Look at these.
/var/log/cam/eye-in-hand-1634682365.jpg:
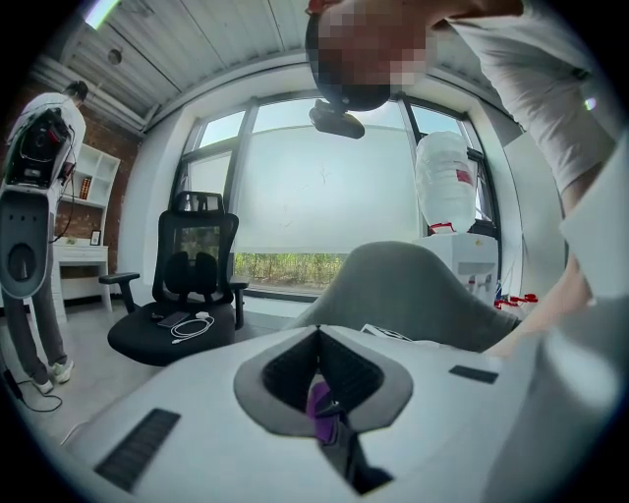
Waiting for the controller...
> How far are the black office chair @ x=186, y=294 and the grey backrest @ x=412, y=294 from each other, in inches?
It comes to 42.6 inches.
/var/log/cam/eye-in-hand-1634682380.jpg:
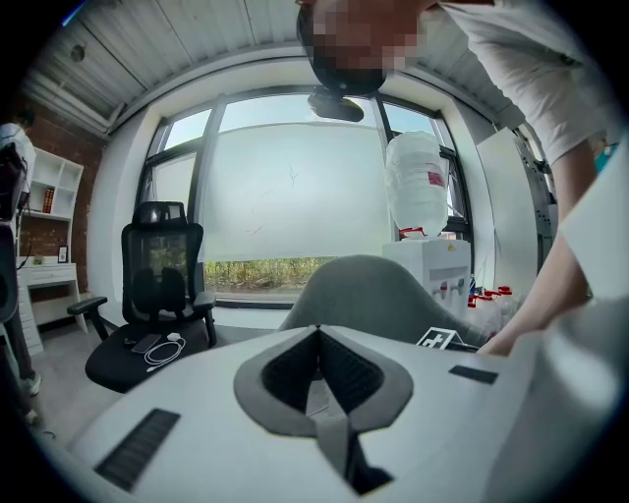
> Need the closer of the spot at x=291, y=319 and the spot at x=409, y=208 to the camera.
The spot at x=291, y=319.
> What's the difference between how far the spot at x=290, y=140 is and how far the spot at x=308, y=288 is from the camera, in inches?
Roughly 29.9 inches.
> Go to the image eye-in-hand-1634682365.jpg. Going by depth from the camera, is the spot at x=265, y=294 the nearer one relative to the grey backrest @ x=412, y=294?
no
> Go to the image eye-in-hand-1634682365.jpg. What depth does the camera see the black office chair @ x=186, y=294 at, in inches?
The black office chair @ x=186, y=294 sits about 27.2 inches away.
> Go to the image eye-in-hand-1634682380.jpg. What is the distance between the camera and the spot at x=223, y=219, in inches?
Roughly 42.8 inches from the viewpoint.
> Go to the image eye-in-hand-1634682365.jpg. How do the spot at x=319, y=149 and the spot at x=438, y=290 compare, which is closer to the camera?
Closer: the spot at x=438, y=290
